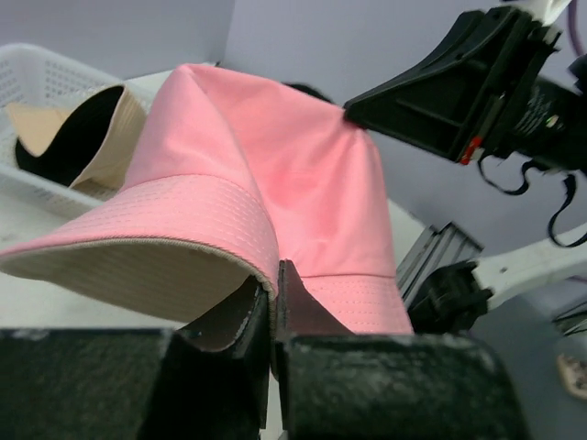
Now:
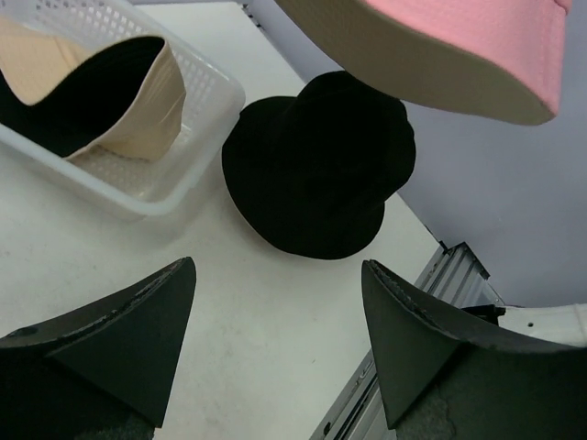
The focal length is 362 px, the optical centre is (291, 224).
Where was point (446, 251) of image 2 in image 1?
[436, 233]
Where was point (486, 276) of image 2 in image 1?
[480, 250]
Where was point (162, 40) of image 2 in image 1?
[122, 88]
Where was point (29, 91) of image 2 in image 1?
[38, 147]
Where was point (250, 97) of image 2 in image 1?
hidden
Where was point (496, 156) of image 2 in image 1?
hidden
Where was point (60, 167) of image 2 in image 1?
[66, 193]
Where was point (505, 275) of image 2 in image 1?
[497, 244]
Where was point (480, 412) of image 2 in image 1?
on the gripper
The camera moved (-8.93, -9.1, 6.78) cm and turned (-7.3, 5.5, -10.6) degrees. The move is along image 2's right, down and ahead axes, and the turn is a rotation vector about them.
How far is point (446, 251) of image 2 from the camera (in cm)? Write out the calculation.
In image 1: (436, 233)
Lens distortion: small
Without the rotation = (436, 233) rotated by (7.3, -5.5, 10.6) degrees = (397, 210)
Disparity in x = 397 − 446 = -49 px
Pixels from centre = 397 − 291 = 106 px
Depth = (focal length × move right − pixels from centre × move ahead) / disparity = (362 × (-8.93) − 106 × 6.78) / (-49) = (-3232.66 − 718.68) / (-49) = -3951.34 / (-49) = 80.6 cm
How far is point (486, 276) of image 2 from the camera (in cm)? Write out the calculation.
In image 1: (480, 250)
Lens distortion: small
Without the rotation = (480, 250) rotated by (7.3, -5.5, 10.6) degrees = (433, 233)
Disparity in x = 433 − 486 = -53 px
Pixels from centre = 433 − 291 = 142 px
Depth = (focal length × move right − pixels from centre × move ahead) / disparity = (362 × (-8.93) − 142 × 6.78) / (-53) = (-3232.66 − 962.76) / (-53) = -4195.42 / (-53) = 79.2 cm
